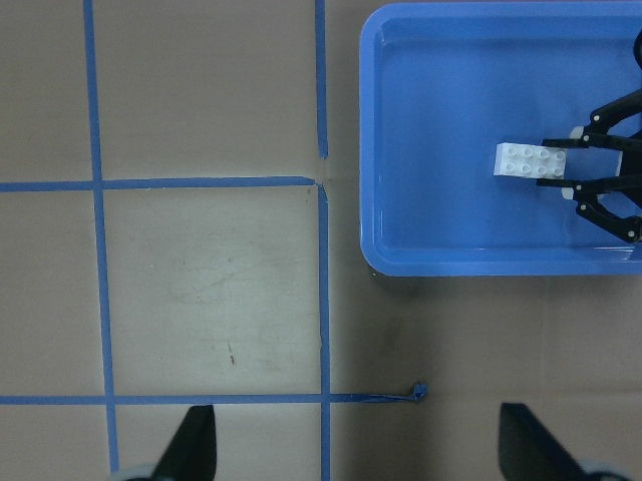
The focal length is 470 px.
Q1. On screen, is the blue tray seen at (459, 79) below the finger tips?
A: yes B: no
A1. B

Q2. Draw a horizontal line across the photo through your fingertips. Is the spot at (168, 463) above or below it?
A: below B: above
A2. A

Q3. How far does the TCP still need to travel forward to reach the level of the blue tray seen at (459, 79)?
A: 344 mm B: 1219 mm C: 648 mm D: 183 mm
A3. A

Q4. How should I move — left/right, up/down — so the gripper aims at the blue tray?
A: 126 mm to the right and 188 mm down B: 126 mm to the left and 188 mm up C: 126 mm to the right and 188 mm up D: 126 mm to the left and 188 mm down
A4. C

